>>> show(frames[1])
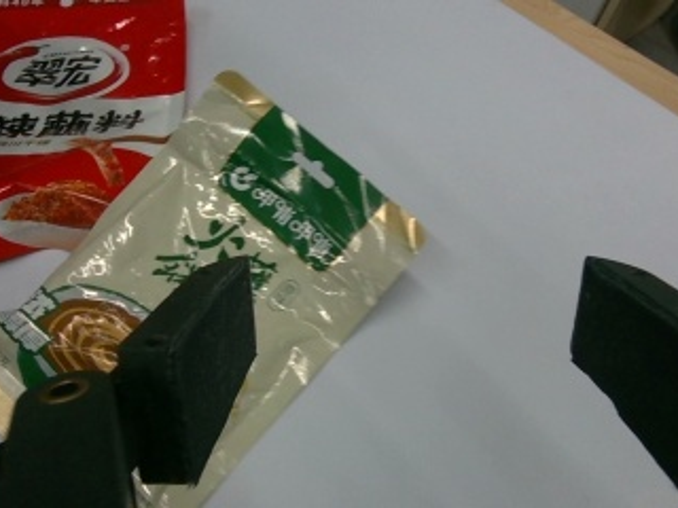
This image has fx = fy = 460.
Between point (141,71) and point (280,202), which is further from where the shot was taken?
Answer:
point (141,71)
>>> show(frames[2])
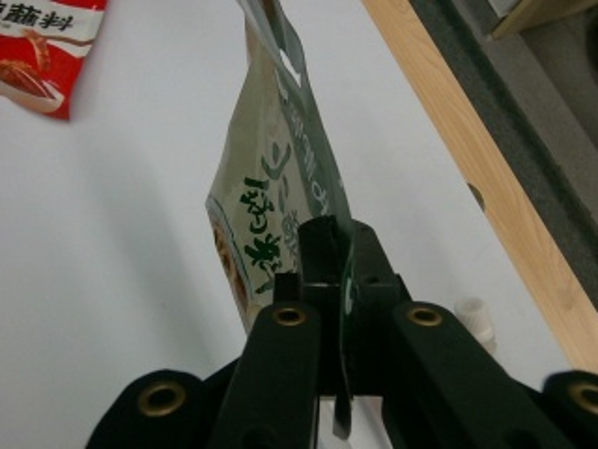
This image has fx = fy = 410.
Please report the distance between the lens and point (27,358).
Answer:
approx. 11.3 inches
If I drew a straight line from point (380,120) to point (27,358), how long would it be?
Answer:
approx. 14.9 inches
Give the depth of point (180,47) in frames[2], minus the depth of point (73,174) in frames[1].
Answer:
6.7 inches
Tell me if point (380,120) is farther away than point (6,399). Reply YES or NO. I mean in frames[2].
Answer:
YES
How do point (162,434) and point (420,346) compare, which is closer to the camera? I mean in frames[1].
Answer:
point (162,434)
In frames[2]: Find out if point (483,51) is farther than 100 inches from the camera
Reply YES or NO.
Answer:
NO
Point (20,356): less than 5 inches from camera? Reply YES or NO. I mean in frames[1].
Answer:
NO
